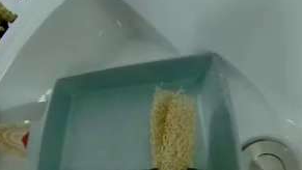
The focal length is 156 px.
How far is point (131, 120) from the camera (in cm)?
18.0
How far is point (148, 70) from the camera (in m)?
0.171
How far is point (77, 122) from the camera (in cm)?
18.1
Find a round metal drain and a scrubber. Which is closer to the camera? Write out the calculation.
Round metal drain: pixel (268, 164), depth ≈ 12.8 cm
Scrubber: pixel (173, 131), depth ≈ 10.0 cm
Depths: 10.0 < 12.8
Closer to the camera: scrubber
